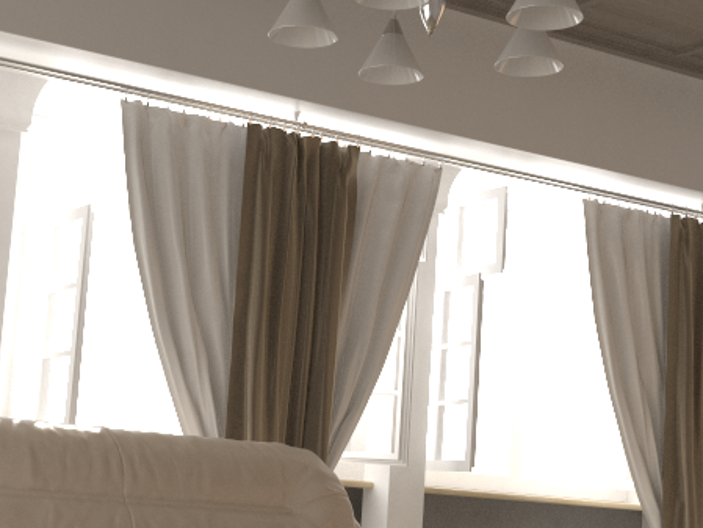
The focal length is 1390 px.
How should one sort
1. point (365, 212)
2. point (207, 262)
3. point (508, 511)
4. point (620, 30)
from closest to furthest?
point (207, 262)
point (365, 212)
point (620, 30)
point (508, 511)

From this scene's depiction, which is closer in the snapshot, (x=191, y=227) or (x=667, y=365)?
(x=191, y=227)

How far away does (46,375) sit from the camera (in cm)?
561

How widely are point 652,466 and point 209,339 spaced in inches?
96.3

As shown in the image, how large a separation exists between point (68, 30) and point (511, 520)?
3563 mm

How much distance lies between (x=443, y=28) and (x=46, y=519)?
2.98 metres

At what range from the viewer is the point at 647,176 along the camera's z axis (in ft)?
22.1

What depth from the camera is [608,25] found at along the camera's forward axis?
21.1 feet

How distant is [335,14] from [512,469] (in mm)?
2794

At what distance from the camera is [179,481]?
453 cm

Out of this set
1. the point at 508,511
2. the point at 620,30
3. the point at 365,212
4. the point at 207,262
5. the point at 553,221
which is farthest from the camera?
the point at 553,221

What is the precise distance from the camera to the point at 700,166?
273 inches

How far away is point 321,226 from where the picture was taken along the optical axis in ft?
19.1

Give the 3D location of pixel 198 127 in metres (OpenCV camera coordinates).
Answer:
(-0.62, -0.55, 5.57)

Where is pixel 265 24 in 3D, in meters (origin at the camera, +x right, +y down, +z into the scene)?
(-0.35, -0.96, 5.61)

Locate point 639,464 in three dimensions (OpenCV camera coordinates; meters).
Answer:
(1.35, 0.95, 6.76)

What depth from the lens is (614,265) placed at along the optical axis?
22.3 ft

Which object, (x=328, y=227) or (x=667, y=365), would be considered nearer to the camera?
(x=328, y=227)

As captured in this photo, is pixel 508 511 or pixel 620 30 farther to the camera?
pixel 508 511

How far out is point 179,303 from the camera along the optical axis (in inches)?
215

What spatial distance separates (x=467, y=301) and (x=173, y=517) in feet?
10.6

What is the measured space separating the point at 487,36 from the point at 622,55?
2.57ft

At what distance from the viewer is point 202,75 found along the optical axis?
542 centimetres
